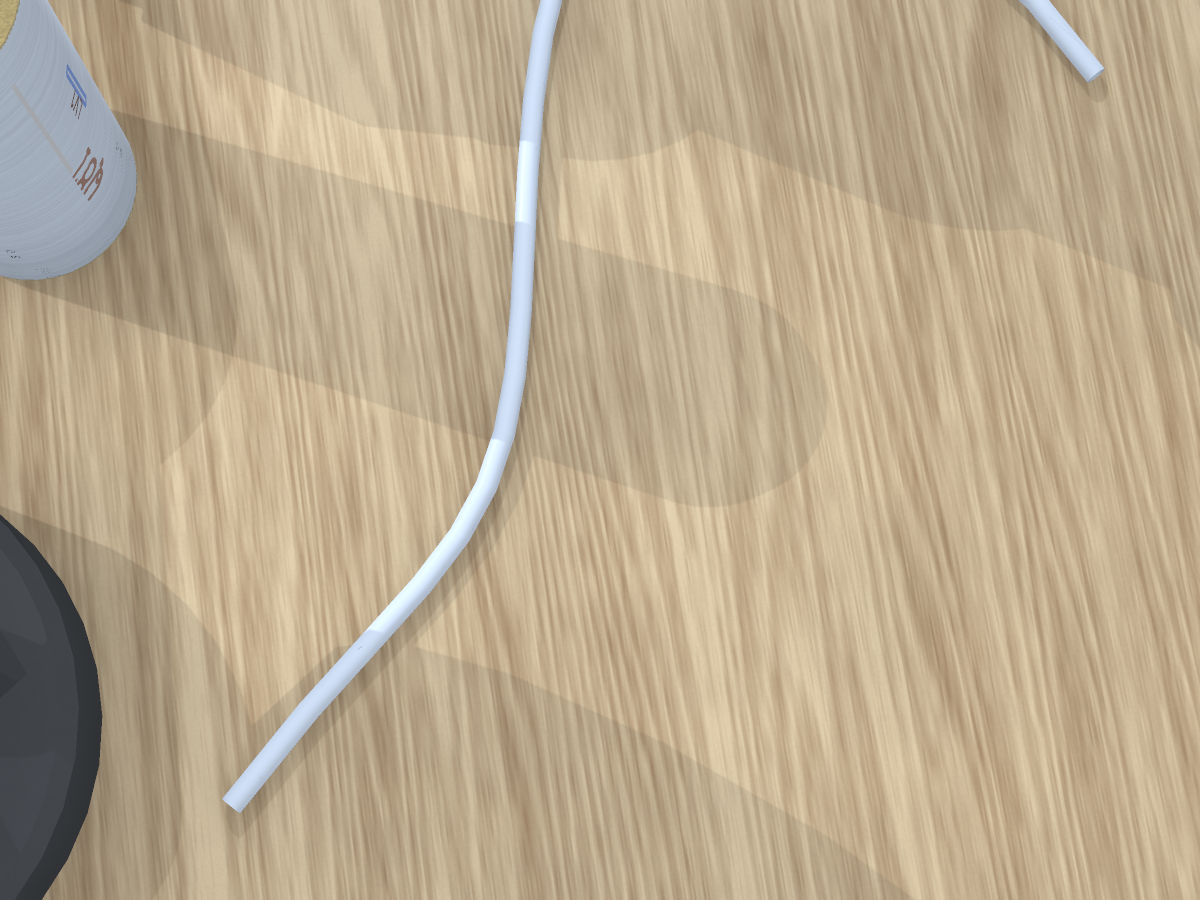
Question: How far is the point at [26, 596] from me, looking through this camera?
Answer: The depth of the point at [26, 596] is 52 centimeters.

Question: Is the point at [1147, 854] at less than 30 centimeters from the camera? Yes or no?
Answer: no

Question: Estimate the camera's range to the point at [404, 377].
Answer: The camera sees the point at [404, 377] at a depth of 57 centimeters.

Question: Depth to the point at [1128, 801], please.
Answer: In this image, the depth of the point at [1128, 801] is roughly 55 centimeters.

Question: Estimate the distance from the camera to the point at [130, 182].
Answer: The point at [130, 182] sits 56 centimeters from the camera.

